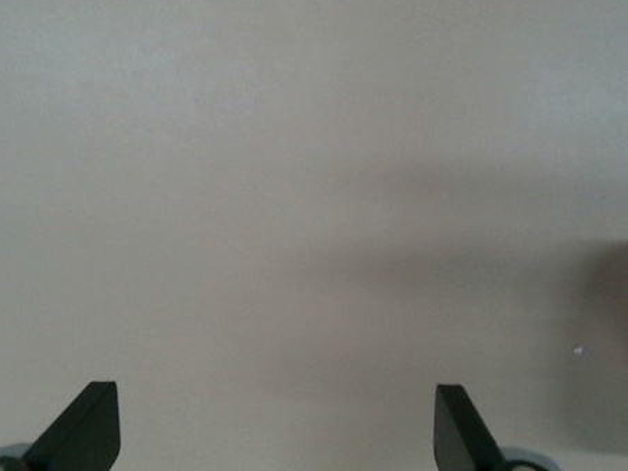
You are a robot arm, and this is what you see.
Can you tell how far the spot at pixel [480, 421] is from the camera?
about 5.1 in
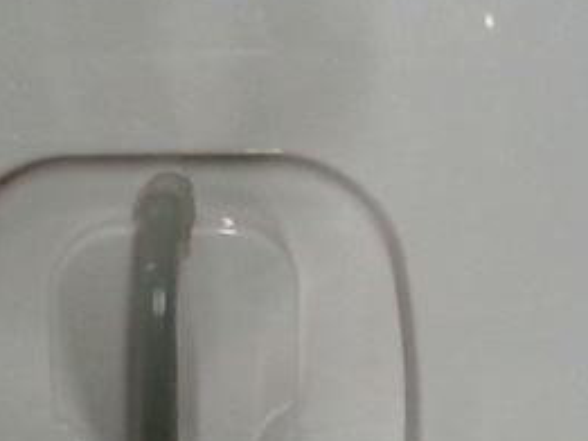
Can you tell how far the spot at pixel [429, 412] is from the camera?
about 6.7 in
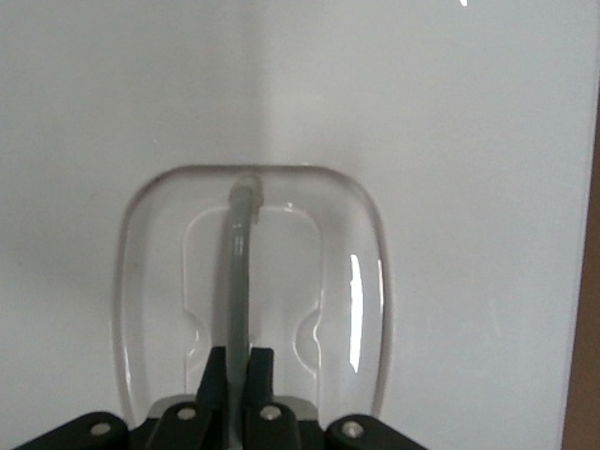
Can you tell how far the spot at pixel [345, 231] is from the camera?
about 6.7 in
